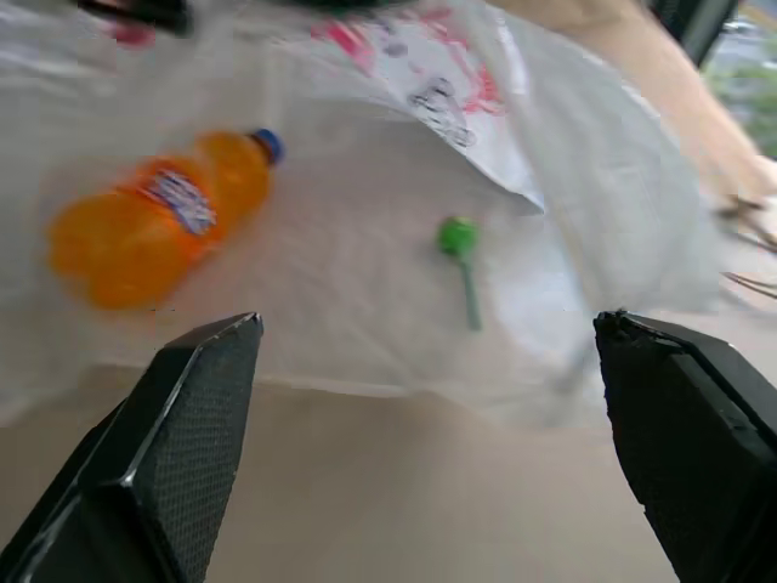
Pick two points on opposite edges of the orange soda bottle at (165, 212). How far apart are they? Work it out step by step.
Real size ≈ 5.7 cm
Edge pixels: (139, 165), (196, 265)
Size in pixels = √((196 - 139)² + (265 - 165)²) = 115 px
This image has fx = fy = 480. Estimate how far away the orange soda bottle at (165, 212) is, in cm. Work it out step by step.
Depth = focal length × real size / size in pixels = 480 × 5.7 / 115 = 23.8 cm
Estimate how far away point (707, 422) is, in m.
0.064
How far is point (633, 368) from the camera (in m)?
0.083
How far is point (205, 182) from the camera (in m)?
0.248
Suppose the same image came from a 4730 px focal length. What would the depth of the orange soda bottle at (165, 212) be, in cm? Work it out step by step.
Depth = focal length × real size / size in pixels = 4730 × 5.7 / 115 = 234.4 cm
